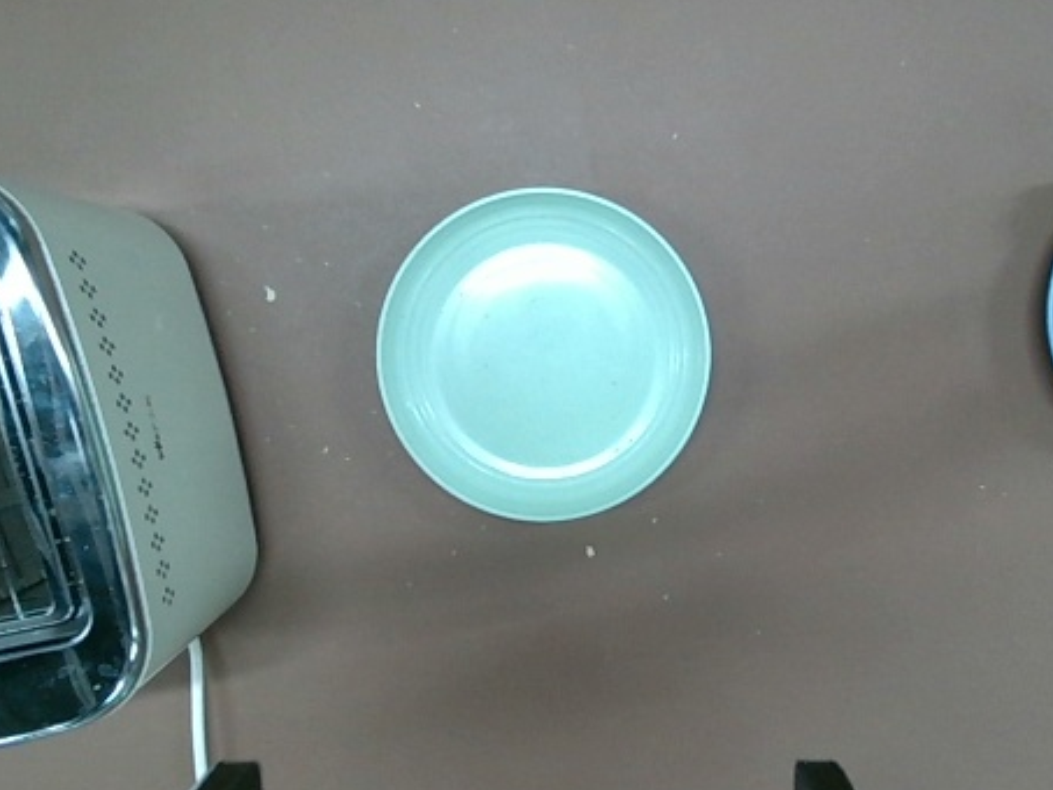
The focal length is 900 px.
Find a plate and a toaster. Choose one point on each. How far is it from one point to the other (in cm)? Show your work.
Plate: at (542, 358), depth ≈ 55.5 cm
Toaster: at (31, 370), depth ≈ 36.9 cm
Offset in the image plane ≈ 20.3 cm
Depth offset = 55.5 - 36.9 = 18.6 cm
Straight-line distance = √(offset in the image plane² + depth offset²) = √(20.3² + 18.6²) = 27.5 cm
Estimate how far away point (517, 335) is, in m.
0.55
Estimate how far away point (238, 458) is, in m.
0.55
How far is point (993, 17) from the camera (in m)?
0.55
